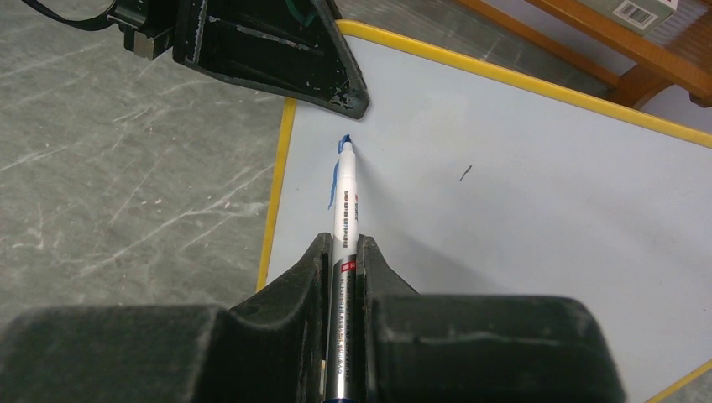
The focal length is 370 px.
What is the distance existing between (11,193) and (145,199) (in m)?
0.119

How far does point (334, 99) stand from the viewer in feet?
0.586

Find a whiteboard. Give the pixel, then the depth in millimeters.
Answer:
(520,193), 213 millimeters

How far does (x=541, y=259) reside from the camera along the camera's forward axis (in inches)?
9.38

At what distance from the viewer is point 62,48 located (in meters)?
0.401

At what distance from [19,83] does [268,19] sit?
1.302 feet

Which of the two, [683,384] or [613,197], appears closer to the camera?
[613,197]

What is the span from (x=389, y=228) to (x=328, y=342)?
134mm

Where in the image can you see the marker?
[345, 201]

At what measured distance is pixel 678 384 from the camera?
29.4 cm

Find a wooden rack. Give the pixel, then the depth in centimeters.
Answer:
[588, 25], 33.0 centimeters

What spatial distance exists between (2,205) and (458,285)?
1.378 ft

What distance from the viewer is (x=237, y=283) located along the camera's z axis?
354 millimetres

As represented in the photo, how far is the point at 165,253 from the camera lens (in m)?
0.352

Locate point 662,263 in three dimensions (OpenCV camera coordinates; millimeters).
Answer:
(191, 40, 230)

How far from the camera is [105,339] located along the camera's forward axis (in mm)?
33

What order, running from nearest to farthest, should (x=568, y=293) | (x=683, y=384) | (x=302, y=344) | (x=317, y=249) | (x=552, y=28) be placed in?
(x=302, y=344) < (x=317, y=249) < (x=568, y=293) < (x=683, y=384) < (x=552, y=28)

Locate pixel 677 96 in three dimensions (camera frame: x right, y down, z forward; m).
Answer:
(0.432, -0.141, 0.493)

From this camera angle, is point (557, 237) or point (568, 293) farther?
point (568, 293)

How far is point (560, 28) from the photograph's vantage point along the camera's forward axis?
0.502 meters

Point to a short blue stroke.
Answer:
[333, 180]
